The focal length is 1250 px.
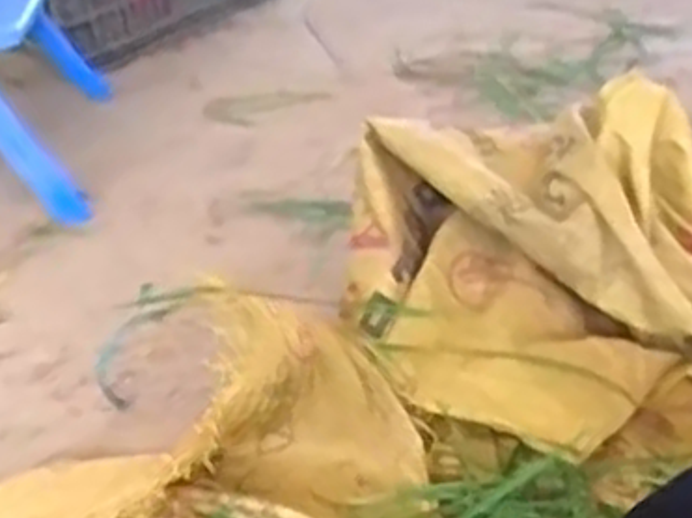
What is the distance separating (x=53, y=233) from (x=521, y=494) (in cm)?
77.7

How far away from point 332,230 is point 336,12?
2.331ft

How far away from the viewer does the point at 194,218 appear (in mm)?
1576

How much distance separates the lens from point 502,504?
111.0 cm

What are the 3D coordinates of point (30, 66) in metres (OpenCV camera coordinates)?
(-0.485, -0.297, 1.925)

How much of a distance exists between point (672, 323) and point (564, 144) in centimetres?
20.6

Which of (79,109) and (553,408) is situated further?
(79,109)

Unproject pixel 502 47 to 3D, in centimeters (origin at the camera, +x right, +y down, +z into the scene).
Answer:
(24.4, -32.9, 194.8)

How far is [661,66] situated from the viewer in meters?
1.908

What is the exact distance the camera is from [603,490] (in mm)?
1131

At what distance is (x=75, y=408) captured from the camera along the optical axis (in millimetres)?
1302

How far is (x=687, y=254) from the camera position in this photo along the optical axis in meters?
1.182

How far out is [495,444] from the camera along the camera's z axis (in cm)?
118.2

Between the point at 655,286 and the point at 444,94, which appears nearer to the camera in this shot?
the point at 655,286

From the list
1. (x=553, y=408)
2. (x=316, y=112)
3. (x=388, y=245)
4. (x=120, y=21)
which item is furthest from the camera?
(x=120, y=21)

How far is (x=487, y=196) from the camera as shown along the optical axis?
122.1cm

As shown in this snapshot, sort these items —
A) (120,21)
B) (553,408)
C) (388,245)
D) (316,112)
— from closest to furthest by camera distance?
(553,408), (388,245), (316,112), (120,21)

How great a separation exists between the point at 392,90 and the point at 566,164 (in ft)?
2.177

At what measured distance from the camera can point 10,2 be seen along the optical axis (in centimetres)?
162.4

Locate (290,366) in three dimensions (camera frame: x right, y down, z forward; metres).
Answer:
(-0.051, 0.098, 1.136)

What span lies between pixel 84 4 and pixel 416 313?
3.343 ft

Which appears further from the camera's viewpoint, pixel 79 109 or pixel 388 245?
pixel 79 109

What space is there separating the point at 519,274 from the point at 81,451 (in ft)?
1.546
